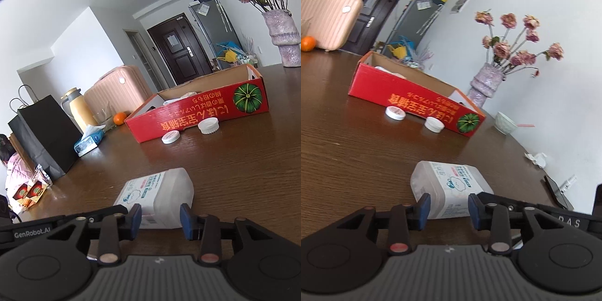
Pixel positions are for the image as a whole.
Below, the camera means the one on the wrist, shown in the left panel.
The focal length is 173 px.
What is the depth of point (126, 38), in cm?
275.6
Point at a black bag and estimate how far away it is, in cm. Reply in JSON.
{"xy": [44, 138], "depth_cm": 52.9}
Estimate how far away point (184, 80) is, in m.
4.431
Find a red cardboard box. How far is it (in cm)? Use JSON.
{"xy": [194, 115], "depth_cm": 33.2}
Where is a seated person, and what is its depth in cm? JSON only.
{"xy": [13, 167], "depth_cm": 80.2}
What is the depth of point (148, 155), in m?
0.352
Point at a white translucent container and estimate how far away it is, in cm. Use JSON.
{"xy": [157, 194], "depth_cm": 15.0}
